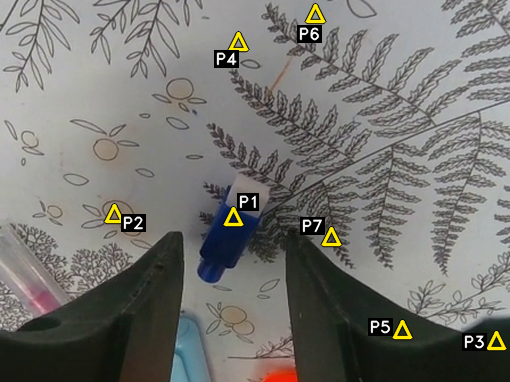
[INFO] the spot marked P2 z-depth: 6.1 inches
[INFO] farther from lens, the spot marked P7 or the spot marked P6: the spot marked P7
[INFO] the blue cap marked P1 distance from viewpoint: 5.6 inches
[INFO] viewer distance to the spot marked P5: 2.9 inches
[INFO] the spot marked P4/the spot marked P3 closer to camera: the spot marked P3
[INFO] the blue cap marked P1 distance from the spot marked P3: 4.3 inches
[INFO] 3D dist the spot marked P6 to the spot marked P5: 3.2 inches
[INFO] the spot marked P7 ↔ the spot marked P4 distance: 2.7 inches
